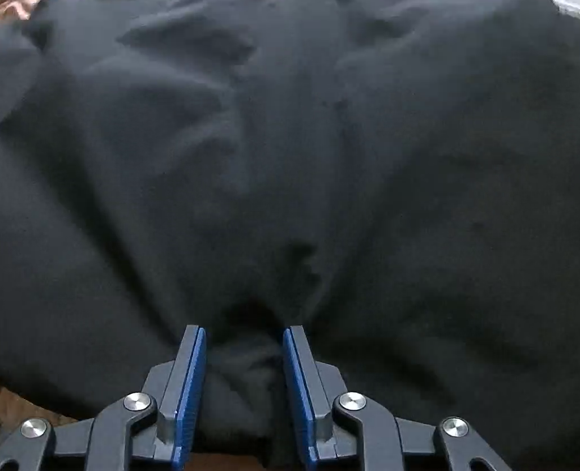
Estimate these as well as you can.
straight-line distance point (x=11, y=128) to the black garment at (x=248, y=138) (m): 0.12
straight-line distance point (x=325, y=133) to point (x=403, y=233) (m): 0.05
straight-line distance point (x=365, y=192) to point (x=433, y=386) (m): 0.08
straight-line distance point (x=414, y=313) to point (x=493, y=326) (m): 0.03
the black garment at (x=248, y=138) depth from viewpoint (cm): 15
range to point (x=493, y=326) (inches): 4
